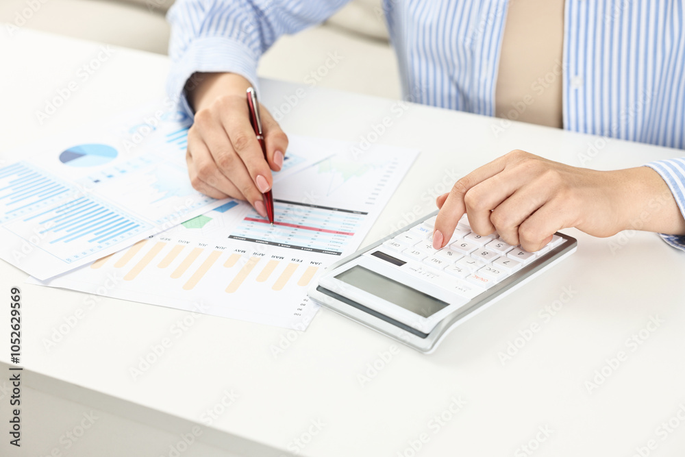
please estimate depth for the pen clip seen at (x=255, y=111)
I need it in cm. Looks like 76.0 cm.
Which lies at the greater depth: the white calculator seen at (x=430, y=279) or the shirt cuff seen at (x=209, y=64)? The shirt cuff.
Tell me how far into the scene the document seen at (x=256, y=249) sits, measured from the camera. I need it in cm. It's about 67.0 cm away.
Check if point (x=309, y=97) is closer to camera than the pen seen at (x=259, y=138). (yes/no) No
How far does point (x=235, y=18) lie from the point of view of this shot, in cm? About 95.6 cm from the camera.
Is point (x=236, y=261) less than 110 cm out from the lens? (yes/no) Yes
